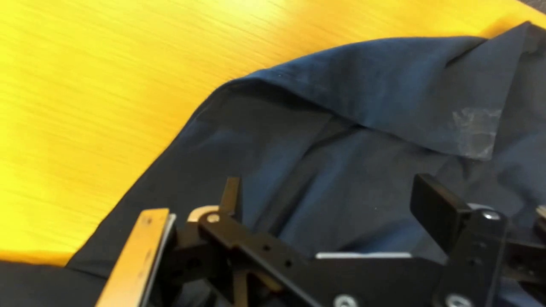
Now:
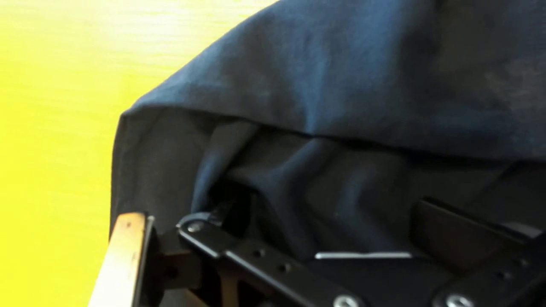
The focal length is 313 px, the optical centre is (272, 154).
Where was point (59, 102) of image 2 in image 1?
out of view
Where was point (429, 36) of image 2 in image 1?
out of view
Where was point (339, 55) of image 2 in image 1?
out of view
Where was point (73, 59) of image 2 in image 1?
out of view
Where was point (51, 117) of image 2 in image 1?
out of view
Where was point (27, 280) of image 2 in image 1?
out of view
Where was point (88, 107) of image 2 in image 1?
out of view
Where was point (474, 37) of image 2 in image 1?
out of view
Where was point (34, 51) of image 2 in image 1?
out of view
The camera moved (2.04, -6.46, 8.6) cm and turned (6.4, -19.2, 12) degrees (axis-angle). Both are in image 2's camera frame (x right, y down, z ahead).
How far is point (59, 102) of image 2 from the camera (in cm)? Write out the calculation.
Same point in image 1: out of view, so can't triangulate
Depth by eye ≈ 18.3 cm
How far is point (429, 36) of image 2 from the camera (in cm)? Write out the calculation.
Same point in image 1: out of view, so can't triangulate
Depth by eye ≈ 12.4 cm
